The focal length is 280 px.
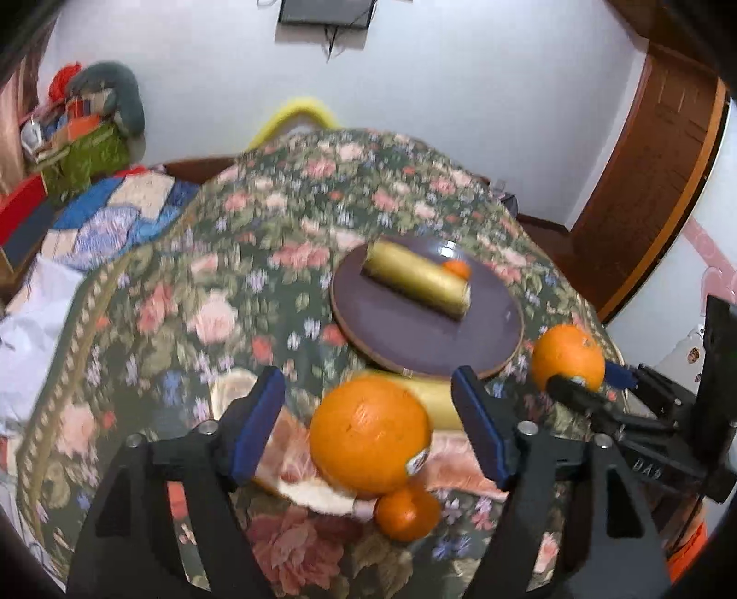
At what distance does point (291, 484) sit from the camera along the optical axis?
0.424 feet

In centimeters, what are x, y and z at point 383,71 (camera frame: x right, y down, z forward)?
(6.8, -107.9, 103.3)

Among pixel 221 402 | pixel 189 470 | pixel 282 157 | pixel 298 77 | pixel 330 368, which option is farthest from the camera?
pixel 298 77

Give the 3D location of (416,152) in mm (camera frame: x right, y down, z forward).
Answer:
(107, -334, 586)

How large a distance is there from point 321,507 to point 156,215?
2.627 ft

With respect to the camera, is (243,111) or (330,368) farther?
(243,111)

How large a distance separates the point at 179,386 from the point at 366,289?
0.188m

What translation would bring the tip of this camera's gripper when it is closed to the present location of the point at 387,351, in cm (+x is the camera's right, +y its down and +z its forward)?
(1.4, 0.9, 9.7)

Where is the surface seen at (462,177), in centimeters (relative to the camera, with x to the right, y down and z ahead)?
(21.5, -27.8, 58.9)

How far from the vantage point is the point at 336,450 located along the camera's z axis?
11.6 cm

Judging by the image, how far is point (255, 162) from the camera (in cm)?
51.2

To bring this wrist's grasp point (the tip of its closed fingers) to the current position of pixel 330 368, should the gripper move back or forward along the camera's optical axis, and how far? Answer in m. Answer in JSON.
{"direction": "forward", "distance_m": 0.081}

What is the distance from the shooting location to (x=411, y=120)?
1.255 m

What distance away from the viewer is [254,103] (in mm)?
1045

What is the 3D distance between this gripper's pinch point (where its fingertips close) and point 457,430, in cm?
9.8

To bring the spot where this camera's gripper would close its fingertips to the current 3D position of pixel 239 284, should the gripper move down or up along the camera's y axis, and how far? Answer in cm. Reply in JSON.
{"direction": "up", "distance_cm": 4.6}

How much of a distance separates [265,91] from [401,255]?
1.298 metres

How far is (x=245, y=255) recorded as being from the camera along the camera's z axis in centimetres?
26.7

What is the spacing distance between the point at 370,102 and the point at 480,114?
2.033 ft

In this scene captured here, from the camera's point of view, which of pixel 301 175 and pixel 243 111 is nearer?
pixel 301 175

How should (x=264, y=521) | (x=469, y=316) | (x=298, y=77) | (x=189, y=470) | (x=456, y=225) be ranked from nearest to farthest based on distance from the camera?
(x=189, y=470), (x=264, y=521), (x=469, y=316), (x=456, y=225), (x=298, y=77)

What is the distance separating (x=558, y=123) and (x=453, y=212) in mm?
1650

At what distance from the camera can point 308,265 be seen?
289 mm

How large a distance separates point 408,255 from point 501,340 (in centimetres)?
12.3

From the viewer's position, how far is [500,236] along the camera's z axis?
44.4 centimetres

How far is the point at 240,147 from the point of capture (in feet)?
3.929

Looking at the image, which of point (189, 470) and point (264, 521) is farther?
point (264, 521)
